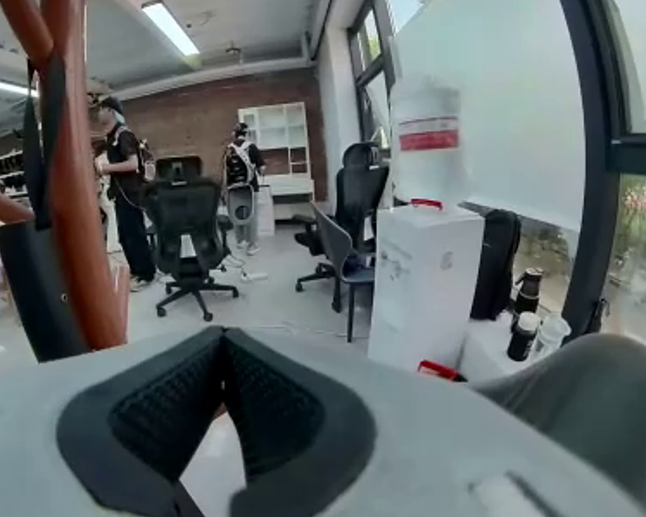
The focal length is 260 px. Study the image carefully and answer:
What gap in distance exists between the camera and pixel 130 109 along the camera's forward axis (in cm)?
306.8

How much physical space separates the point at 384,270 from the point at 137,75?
4.601m

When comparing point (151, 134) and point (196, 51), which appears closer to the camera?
point (196, 51)

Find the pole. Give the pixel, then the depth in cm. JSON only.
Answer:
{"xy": [82, 109], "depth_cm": 9.0}

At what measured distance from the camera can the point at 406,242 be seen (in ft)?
3.086

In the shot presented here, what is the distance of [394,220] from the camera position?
0.999 meters

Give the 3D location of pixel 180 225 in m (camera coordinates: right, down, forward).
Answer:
(-0.896, -0.187, 1.495)

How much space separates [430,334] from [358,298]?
3.608ft

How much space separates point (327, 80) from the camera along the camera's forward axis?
3.038m

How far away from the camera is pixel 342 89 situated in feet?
9.016

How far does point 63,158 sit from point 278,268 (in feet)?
8.239

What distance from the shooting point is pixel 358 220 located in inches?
71.82

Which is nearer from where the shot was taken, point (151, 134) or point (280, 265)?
point (280, 265)

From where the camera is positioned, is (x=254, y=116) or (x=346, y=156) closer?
(x=346, y=156)

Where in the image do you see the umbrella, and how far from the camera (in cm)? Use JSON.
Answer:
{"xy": [40, 282], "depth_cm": 8.4}

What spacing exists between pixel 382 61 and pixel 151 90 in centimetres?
353.4

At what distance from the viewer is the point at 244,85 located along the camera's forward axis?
3314 mm

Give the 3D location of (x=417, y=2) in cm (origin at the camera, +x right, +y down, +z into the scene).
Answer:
(84.6, -171.8, 140.6)

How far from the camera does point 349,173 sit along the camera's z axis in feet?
5.439
